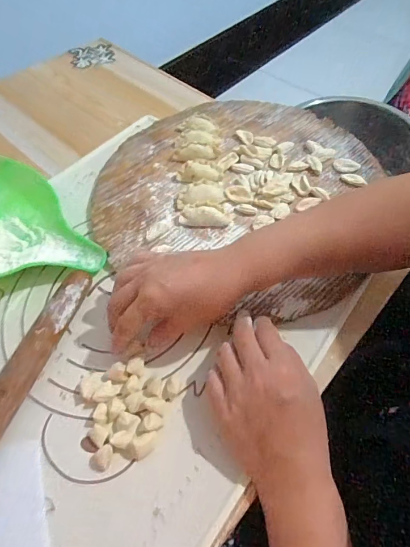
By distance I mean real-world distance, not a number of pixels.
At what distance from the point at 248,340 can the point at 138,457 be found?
0.128m

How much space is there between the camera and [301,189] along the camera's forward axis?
464 mm

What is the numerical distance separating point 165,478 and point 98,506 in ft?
0.167

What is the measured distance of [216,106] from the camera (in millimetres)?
556

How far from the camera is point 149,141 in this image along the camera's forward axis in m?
0.532

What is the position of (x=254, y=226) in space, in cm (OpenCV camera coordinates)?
(5.7, -5.5, 43.7)

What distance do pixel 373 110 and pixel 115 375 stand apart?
69.2cm

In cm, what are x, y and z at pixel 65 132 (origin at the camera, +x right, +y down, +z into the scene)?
(-20.1, -20.7, 56.7)

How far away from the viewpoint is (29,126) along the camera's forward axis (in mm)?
577

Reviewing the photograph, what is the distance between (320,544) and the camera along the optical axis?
29.0 centimetres

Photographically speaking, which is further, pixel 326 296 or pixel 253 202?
pixel 253 202

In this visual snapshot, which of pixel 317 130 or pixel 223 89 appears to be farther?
pixel 223 89

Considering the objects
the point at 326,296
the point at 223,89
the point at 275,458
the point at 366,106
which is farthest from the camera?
the point at 223,89

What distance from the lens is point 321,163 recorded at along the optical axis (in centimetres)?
47.6

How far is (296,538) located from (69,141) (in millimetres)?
528

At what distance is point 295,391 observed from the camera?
309 mm

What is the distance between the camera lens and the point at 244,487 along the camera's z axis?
1.073 ft

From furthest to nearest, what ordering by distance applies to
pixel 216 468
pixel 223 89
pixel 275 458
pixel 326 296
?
pixel 223 89 → pixel 326 296 → pixel 216 468 → pixel 275 458

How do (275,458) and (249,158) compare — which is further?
(249,158)

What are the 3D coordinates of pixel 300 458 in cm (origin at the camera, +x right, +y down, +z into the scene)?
(7.3, 13.5, 30.6)

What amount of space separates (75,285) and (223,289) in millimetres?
158

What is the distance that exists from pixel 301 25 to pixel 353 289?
1.710 metres

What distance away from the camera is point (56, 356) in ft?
1.304
